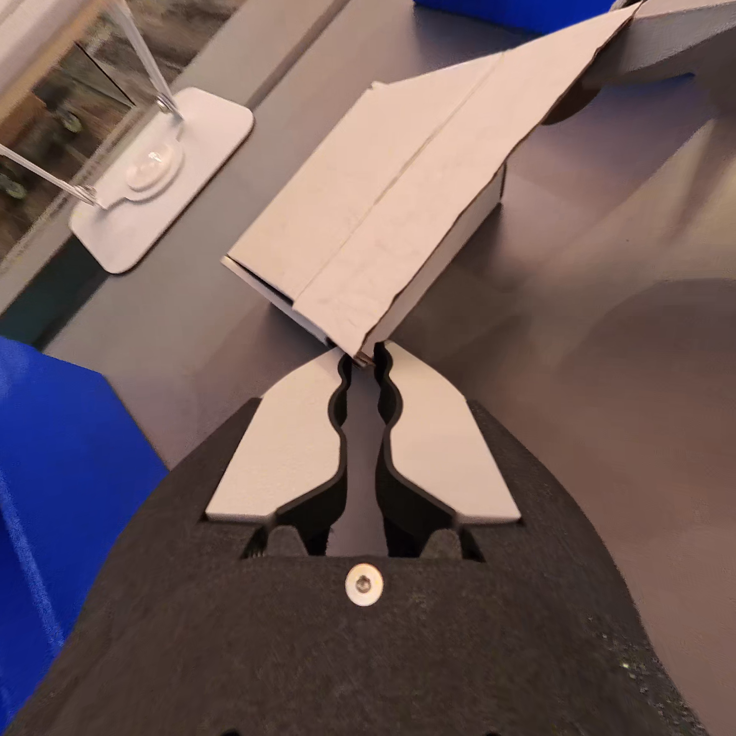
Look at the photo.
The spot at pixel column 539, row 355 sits 178 mm from the camera.
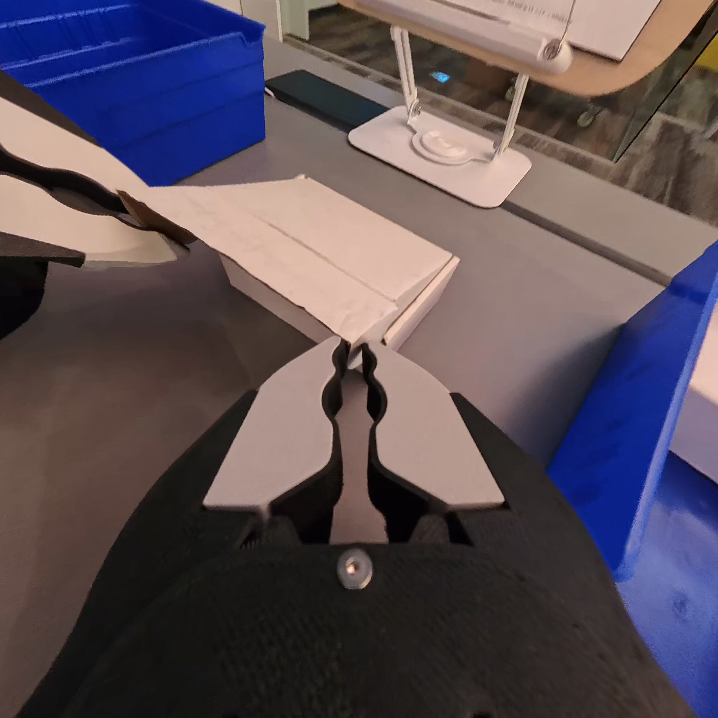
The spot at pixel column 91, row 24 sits 340 mm from the camera.
